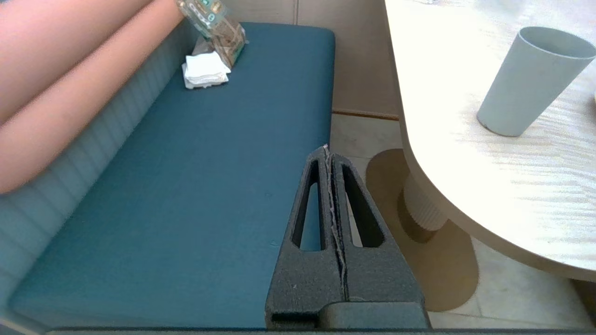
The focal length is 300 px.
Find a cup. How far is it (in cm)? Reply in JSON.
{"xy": [530, 86], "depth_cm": 33.3}
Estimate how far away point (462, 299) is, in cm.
102.3
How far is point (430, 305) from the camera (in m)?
1.001
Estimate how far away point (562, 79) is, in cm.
31.8
